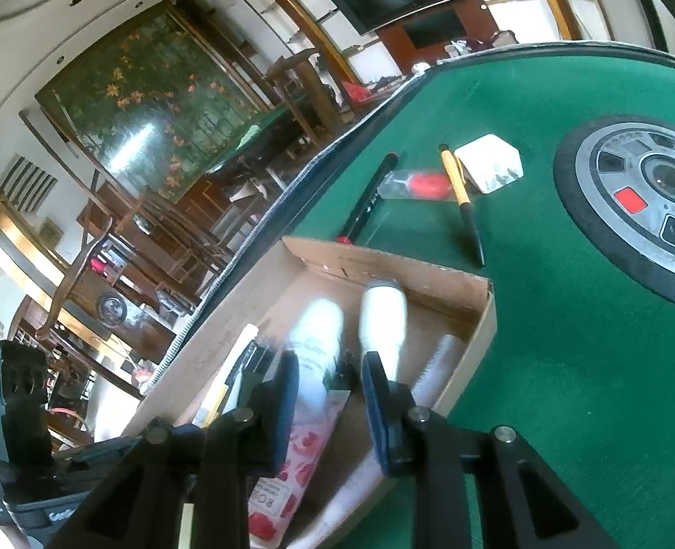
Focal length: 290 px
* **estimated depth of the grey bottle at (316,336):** 0.15m
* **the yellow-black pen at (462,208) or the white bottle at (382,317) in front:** the white bottle
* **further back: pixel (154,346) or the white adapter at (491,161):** pixel (154,346)
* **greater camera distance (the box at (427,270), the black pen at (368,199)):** the black pen
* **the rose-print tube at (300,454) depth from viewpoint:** 0.12m
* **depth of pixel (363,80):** 2.38m
